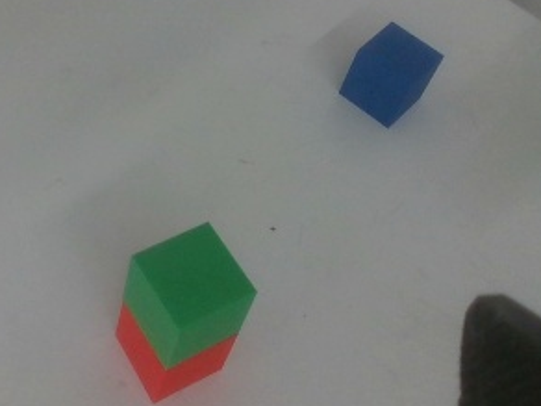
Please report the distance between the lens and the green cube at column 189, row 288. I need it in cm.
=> 41.7cm
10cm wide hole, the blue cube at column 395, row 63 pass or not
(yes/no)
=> Yes
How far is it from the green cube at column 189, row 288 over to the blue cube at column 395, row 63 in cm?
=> 30.8cm
